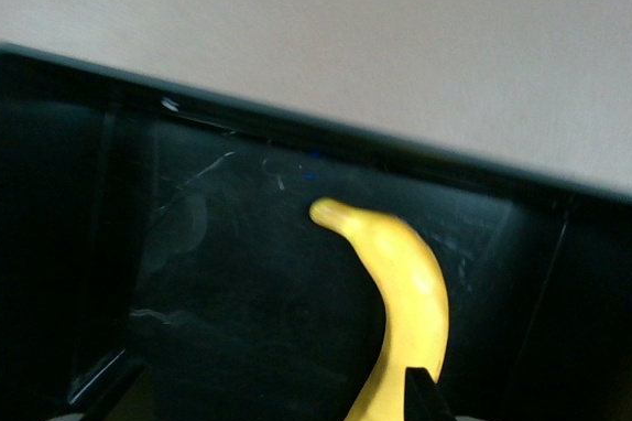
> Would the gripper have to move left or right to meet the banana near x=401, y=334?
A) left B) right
B)
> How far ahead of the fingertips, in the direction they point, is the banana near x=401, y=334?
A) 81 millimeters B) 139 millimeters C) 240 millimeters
A)
